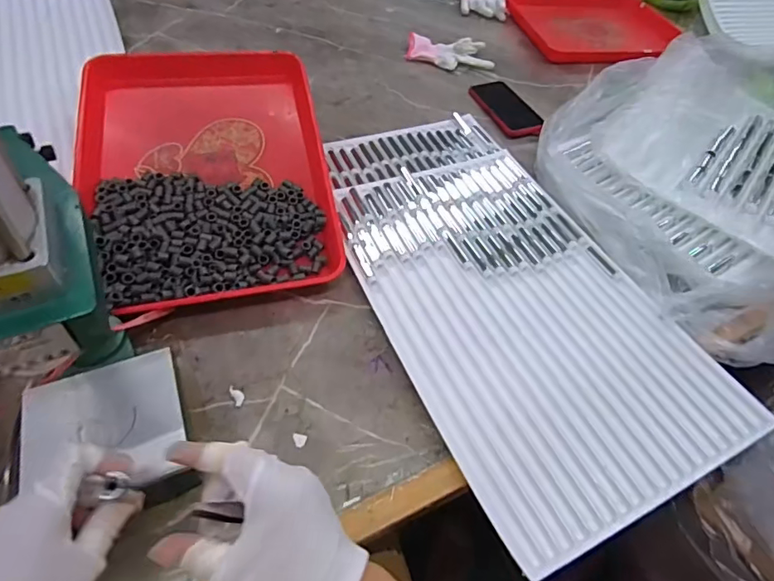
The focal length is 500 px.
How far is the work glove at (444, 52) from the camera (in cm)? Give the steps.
Opposite edges: (404, 55), (494, 63)
Real size ~ 18.6 cm
Size in the image = sqrt((494 - 404)**2 + (63 - 55)**2) = 90 px
Depth = focal length * real size / size in the image = 500 * 18.6 / 90 = 103.3 cm
